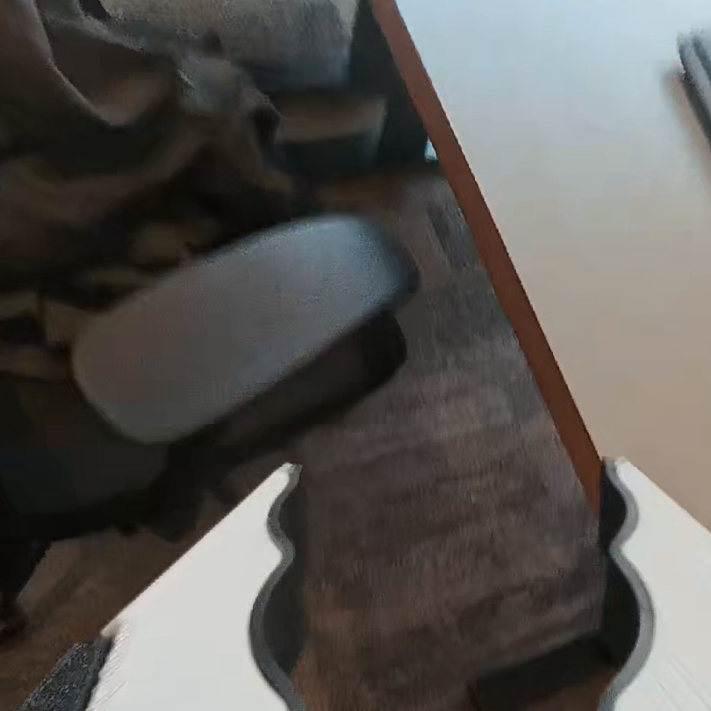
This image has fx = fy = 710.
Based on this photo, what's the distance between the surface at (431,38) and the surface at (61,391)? 45 centimeters.
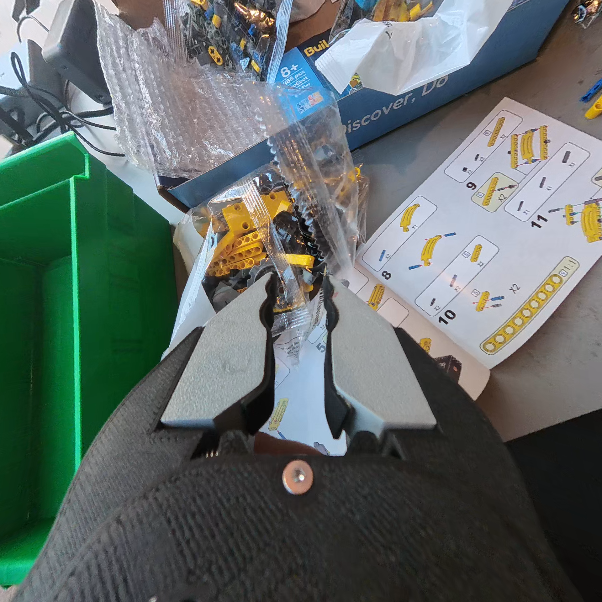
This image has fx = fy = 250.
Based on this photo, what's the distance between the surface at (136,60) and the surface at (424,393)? 33 centimeters.
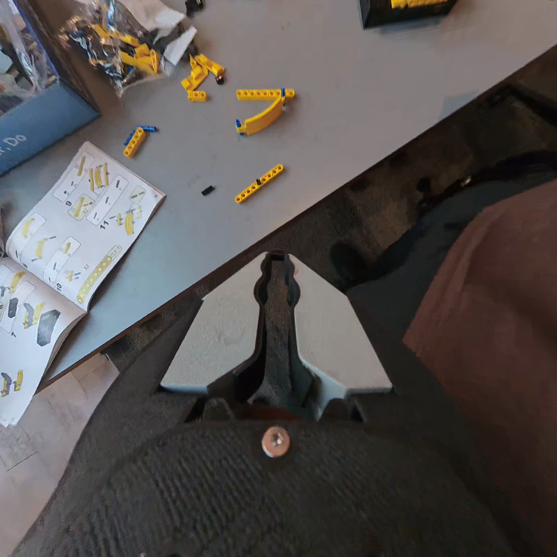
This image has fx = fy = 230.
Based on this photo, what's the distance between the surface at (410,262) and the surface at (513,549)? 24 centimeters.
